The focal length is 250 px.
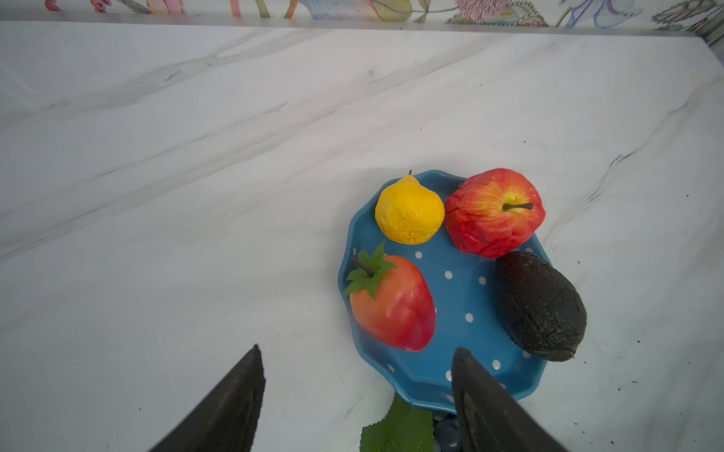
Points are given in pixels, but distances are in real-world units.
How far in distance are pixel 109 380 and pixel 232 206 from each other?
0.15 m

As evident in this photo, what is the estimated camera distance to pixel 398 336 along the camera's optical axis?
176 mm

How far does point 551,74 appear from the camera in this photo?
0.36 meters

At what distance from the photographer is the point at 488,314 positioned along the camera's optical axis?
228 millimetres

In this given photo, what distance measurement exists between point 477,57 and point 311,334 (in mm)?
399

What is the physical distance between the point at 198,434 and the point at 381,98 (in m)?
0.32

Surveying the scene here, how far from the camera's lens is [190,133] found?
0.27m

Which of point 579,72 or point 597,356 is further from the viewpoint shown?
point 579,72

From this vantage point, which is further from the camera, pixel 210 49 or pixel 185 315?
pixel 210 49

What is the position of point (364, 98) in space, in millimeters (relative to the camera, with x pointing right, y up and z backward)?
(7, 140, -312)

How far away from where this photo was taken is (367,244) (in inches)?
9.30

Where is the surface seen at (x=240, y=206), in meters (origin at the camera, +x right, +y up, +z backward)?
(-0.115, 0.012, -0.248)

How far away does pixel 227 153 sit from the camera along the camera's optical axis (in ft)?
0.87

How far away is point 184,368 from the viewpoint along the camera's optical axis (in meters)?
0.20

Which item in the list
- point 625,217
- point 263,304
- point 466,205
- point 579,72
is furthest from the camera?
point 579,72

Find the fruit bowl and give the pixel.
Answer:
(431,371)

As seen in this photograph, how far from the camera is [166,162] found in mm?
256

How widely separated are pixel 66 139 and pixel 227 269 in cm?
21.2

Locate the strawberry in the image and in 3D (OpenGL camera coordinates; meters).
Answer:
(392, 303), at (0.023, -0.053, -0.173)
